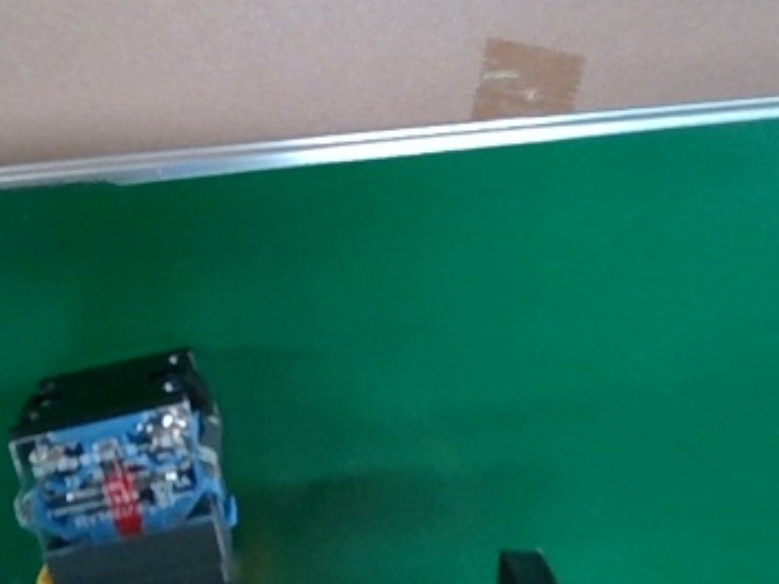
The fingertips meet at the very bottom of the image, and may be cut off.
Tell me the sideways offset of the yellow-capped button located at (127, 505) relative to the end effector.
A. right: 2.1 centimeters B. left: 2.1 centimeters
B
